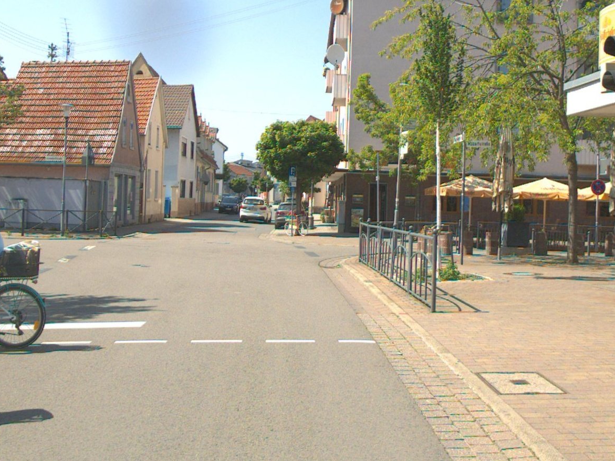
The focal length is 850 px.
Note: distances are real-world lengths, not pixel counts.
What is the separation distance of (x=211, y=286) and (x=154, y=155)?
112 feet

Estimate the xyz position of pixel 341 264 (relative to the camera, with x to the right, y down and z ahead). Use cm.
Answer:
(84, 80, 2114)

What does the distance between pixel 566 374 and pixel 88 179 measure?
109 ft

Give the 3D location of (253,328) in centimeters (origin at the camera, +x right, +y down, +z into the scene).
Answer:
(-60, 105, 962)

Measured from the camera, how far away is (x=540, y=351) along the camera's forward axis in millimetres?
8218

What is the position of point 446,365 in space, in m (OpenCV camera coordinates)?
(1.24, 1.14, 7.62)

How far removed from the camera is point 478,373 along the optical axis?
7284 millimetres

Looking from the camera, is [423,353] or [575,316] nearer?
[423,353]

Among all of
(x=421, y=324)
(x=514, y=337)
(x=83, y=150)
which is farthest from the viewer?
(x=83, y=150)

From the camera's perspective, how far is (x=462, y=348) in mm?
8327

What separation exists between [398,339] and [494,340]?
39.1 inches

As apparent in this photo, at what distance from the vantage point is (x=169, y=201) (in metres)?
56.9

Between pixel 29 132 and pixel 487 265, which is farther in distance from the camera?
pixel 29 132

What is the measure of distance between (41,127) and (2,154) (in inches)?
83.8

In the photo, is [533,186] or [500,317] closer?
[500,317]

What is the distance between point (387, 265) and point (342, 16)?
1462 inches

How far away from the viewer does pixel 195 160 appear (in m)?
66.1

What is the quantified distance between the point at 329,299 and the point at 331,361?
515 centimetres

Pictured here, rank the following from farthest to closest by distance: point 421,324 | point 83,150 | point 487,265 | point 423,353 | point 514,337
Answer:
point 83,150 → point 487,265 → point 421,324 → point 514,337 → point 423,353

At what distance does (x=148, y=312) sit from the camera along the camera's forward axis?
36.8ft

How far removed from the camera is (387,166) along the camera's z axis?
134ft

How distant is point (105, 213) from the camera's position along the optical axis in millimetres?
37399

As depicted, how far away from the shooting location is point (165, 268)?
1895 centimetres
